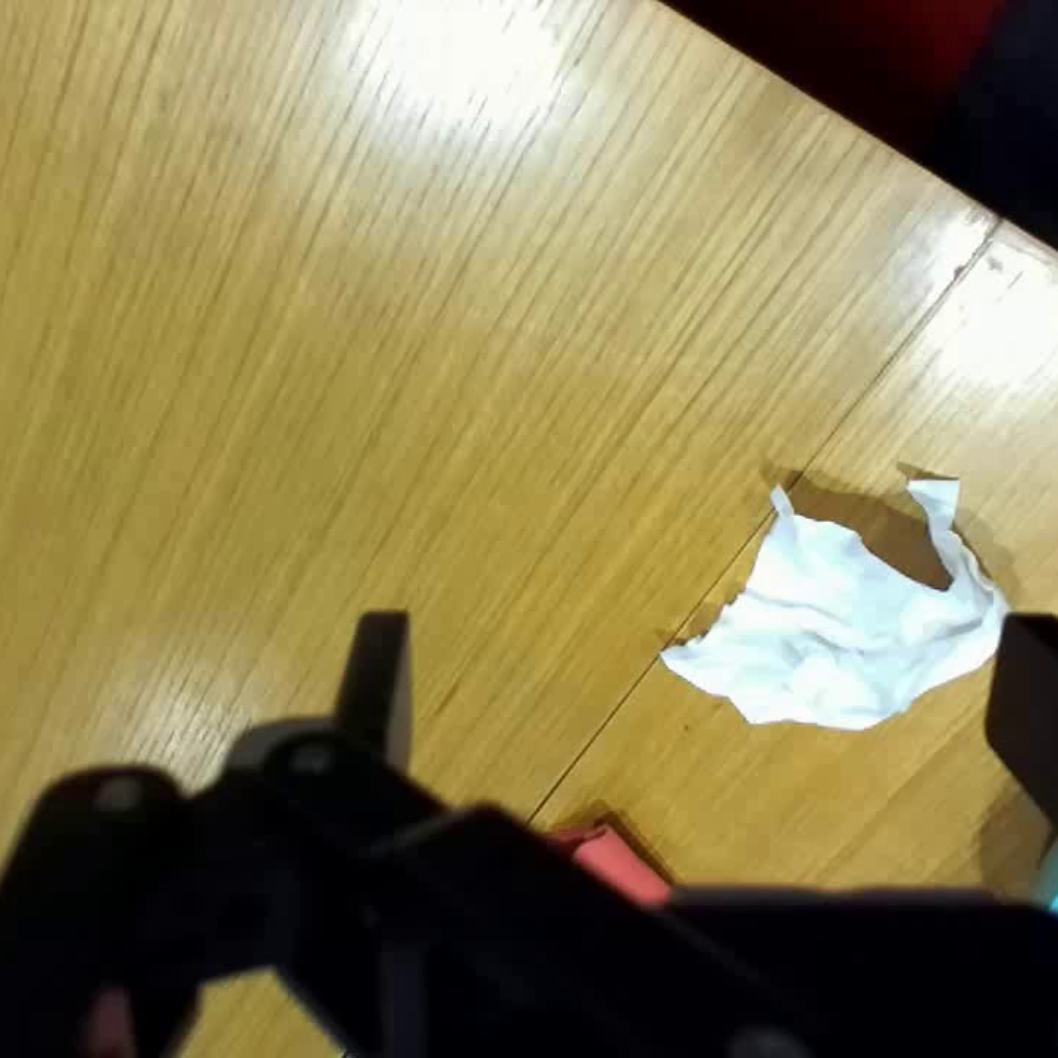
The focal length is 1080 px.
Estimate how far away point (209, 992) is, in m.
0.76
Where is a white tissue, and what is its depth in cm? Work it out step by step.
Location: (836, 637)
Edge pixels: (720, 614), (1004, 599)
Apparent size = sqrt((1004 - 720)^2 + (614 - 599)^2) = 284 px
Physical size ≈ 13.3 cm
Depth = focal length * physical size / apparent size = 1080 * 13.3 / 284 = 50.6 cm
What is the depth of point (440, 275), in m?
0.51
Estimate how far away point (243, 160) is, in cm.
49.9
